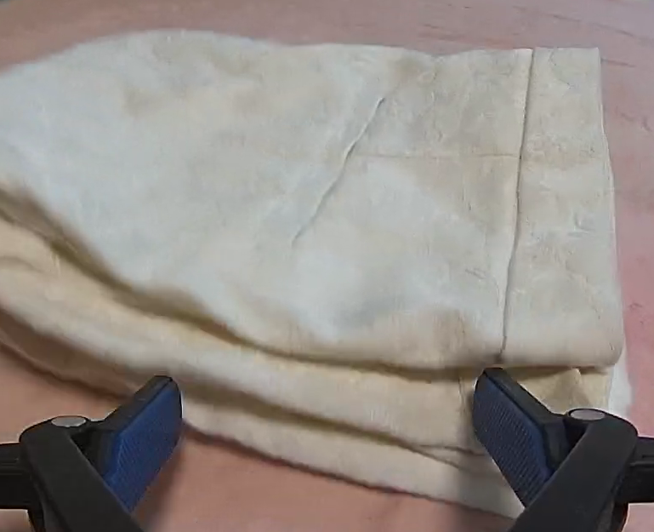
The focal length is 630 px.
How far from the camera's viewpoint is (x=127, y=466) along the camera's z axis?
0.10 m

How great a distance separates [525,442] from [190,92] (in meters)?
0.23

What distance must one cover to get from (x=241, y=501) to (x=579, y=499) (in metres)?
0.11

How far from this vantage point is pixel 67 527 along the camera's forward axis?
0.07m

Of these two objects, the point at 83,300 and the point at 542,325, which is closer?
the point at 542,325

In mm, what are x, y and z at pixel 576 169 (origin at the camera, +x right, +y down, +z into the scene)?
(85, -32, 203)

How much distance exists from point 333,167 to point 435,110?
55 millimetres

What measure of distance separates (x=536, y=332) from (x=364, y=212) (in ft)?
0.24

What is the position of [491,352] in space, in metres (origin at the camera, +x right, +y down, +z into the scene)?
(0.040, 0.021, 0.150)

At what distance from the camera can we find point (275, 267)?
181 mm

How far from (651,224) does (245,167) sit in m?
0.16

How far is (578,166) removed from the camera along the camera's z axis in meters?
0.20

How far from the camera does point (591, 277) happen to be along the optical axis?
6.32 inches

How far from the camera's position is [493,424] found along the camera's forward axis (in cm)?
11.8

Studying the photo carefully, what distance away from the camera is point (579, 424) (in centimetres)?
9.6

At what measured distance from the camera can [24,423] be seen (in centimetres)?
18.0

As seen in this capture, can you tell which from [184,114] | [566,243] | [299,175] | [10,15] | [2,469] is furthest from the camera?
[10,15]

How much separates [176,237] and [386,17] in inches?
12.99

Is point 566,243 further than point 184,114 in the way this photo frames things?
No

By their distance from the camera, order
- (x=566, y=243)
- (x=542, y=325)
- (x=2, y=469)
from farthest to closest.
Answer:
(x=566, y=243) > (x=542, y=325) > (x=2, y=469)

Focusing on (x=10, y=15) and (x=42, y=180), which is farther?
(x=10, y=15)

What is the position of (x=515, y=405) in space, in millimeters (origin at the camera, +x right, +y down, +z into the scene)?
(34, 26, 110)

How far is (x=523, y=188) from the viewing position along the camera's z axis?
20.1 cm
